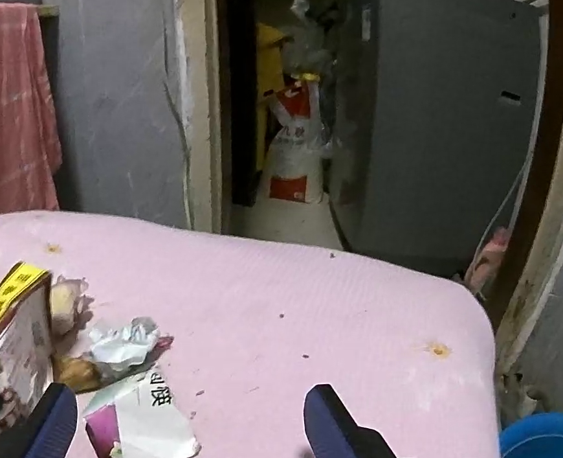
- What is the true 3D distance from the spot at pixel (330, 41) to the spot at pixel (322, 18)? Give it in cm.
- It comes to 10.4 centimeters.
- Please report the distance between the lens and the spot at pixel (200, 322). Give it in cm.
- Depth: 21.4 centimeters.
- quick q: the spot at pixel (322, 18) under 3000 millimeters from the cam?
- Yep
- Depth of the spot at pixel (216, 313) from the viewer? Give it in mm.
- The camera is 221 millimeters from the spot at pixel (216, 313).
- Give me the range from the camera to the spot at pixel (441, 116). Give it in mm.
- Approximately 946 millimeters.
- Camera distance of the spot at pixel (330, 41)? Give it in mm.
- Roughly 1375 millimeters.
